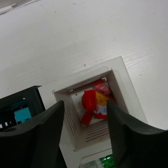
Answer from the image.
The gripper must shift which way to line up with the green lego near <107, 162>, left or right?
Answer:
Right
please estimate depth for the green lego near <107, 162>
Answer:
24.1 cm
